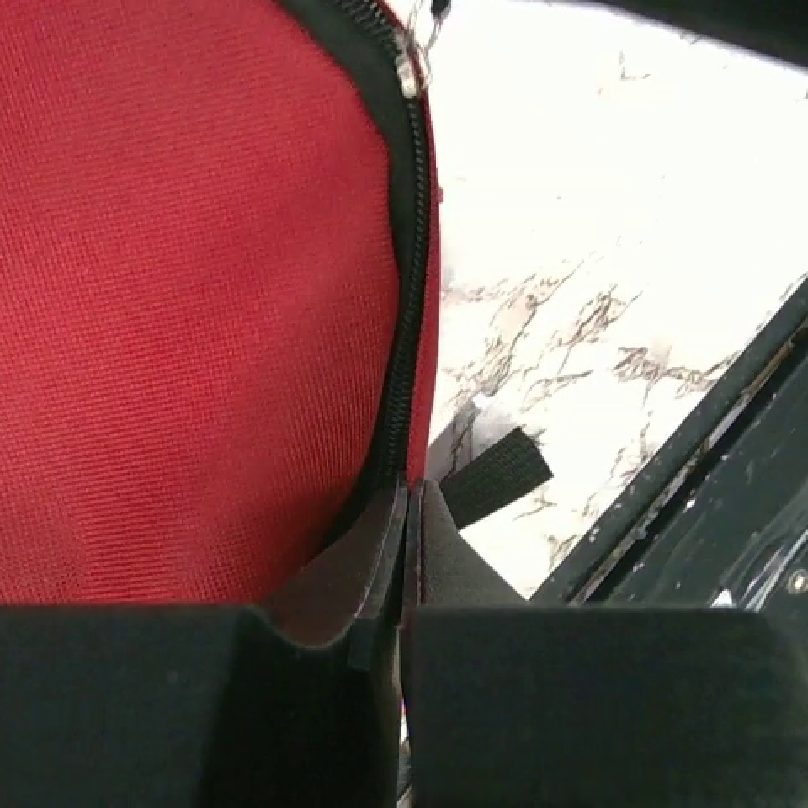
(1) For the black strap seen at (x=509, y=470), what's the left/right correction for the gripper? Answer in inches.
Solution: 1.2 right
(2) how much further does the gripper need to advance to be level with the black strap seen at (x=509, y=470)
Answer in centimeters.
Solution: 5.9
